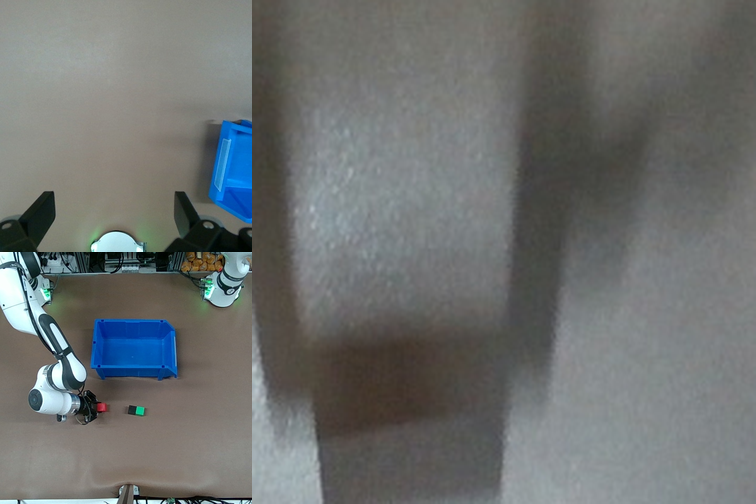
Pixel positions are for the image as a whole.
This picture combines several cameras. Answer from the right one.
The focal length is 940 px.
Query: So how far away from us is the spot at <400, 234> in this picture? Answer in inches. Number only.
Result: 5.9
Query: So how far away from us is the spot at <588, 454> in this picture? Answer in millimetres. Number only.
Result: 185
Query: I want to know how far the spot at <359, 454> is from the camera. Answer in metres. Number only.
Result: 0.177
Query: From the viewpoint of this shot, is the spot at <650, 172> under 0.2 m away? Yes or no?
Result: yes
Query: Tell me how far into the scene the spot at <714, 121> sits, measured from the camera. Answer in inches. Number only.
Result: 5.8
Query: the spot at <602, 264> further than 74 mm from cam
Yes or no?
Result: yes
